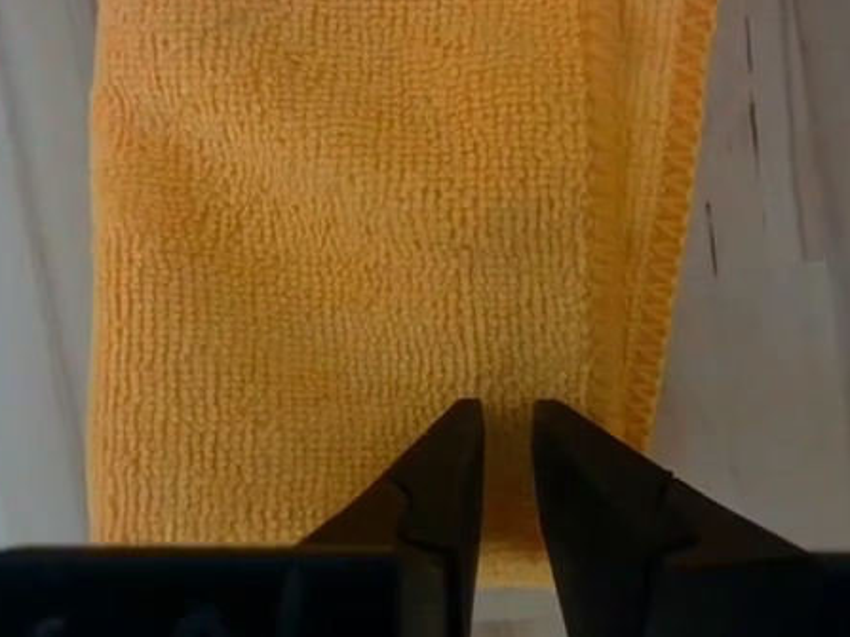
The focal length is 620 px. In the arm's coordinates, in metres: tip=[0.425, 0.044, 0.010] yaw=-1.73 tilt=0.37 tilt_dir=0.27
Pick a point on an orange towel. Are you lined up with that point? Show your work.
Orange towel: at (396, 147)
Spot straight below the gripper: (519, 435)
Offset right in the picture: about -0.021 m
Offset up in the picture: about 0.050 m
Picture right, in the arm's axes = (cos(yaw), sin(yaw)) = (cos(-1.73), sin(-1.73)) = (-0.159, -0.987)
Picture up, in the arm's axes = (-sin(yaw), cos(yaw)) = (0.987, -0.159)
Move = offset right * picture right + offset up * picture up = -0.021 * (-0.159, -0.987) + 0.050 * (0.987, -0.159) = (0.053, 0.013) m
Target = tip + move = (0.425, 0.044) + (0.053, 0.013) = (0.478, 0.057) m
Length of the move = sqrt(0.053^2 + 0.013^2) = 0.055 m
Lined up (within 0.02 m)? 0.055 >= 0.02, so no
